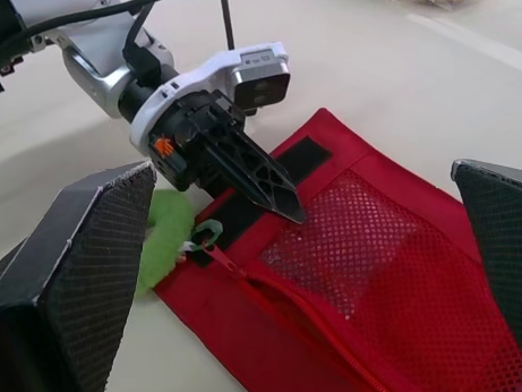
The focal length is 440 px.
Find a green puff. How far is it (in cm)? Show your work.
Pixel: (170, 211)
Edge pixels: (160, 280), (176, 190)
Size in the image = sqrt((176 - 160)**2 + (280 - 190)**2) = 91 px
Actual size ~ 6.0 cm
Distance from the camera = focal length * actual size / size in the image = 440 * 6.0 / 91 = 29.0 cm
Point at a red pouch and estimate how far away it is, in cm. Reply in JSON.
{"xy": [353, 315], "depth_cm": 24.4}
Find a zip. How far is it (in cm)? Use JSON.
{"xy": [236, 271], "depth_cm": 26.3}
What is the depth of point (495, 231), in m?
0.087
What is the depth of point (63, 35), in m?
0.293
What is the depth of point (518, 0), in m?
0.585
